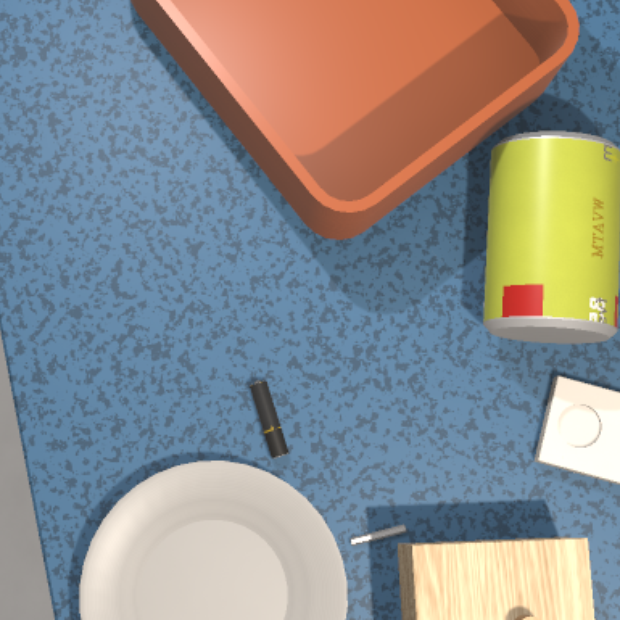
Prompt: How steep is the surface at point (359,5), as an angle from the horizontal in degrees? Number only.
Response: 0

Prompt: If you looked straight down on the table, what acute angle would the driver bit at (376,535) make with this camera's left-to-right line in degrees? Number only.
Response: 14

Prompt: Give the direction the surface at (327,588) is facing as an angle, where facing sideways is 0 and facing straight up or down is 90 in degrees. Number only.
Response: 69

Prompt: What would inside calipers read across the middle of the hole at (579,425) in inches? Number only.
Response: 1.0

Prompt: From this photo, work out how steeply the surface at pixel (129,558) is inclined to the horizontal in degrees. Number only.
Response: 26

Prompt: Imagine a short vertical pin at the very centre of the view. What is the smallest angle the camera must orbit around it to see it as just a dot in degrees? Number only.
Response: 9

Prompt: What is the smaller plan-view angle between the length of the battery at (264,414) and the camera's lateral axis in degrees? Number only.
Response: 72

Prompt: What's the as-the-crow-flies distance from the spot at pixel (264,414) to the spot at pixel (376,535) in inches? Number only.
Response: 3.7

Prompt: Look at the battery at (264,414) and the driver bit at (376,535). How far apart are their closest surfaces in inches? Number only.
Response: 2.3

